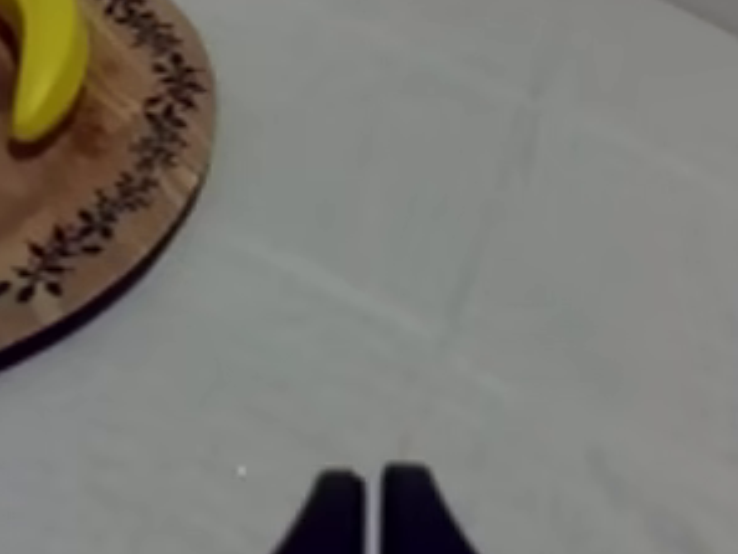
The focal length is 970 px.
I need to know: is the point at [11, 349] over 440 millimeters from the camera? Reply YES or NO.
NO.
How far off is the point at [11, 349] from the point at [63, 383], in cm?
2.1 centimeters.
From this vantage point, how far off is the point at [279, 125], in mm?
412 millimeters.
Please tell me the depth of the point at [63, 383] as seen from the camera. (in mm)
298 millimeters.
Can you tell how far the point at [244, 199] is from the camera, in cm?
37.3 centimeters.
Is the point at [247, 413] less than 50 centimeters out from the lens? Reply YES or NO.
YES.
